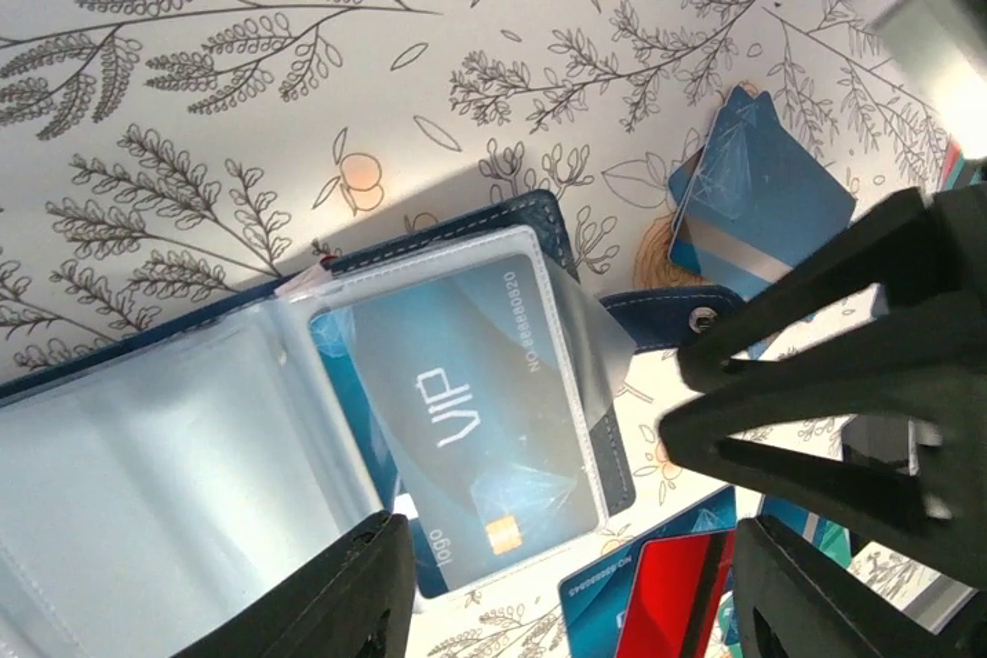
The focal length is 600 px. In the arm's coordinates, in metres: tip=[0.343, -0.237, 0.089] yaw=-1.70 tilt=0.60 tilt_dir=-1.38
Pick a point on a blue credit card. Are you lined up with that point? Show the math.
Blue credit card: at (439, 355)
Where the gripper would land, going straight down: (432, 412)
Gap right in the picture ≈ 0.003 m
Gap up in the picture ≈ 0.015 m
Picture right, in the arm's axes = (cos(yaw), sin(yaw)) = (cos(-1.70), sin(-1.70)) = (-0.129, -0.992)
Picture up, in the arm's axes = (-sin(yaw), cos(yaw)) = (0.992, -0.129)
Move = gap right · picture right + gap up · picture up = 0.003 · (-0.129, -0.992) + 0.015 · (0.992, -0.129) = (0.014, -0.005) m
Goal = tip + move = (0.343, -0.237) + (0.014, -0.005) = (0.357, -0.242) m
Length of the move = √(0.014² + (-0.005)²) = 0.015 m
Lined up (within 0.02 m)? 0.015 < 0.02, so yes
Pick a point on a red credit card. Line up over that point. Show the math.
Red credit card: at (685, 562)
Where the gripper would land, going straight down: (432, 412)
Gap right in the picture ≈ 0.104 m
Gap up in the picture ≈ -0.094 m
Picture right, in the arm's axes = (cos(yaw), sin(yaw)) = (cos(-1.70), sin(-1.70)) = (-0.129, -0.992)
Picture up, in the arm's axes = (-sin(yaw), cos(yaw)) = (0.992, -0.129)
Move = gap right · picture right + gap up · picture up = 0.104 · (-0.129, -0.992) + (-0.094) · (0.992, -0.129) = (-0.107, -0.091) m
Goal = tip + move = (0.343, -0.237) + (-0.107, -0.091) = (0.236, -0.328) m
Length of the move = √((-0.107)² + (-0.091)²) = 0.140 m
Already lined up (within 0.02 m)? 0.140 ≥ 0.02, so no
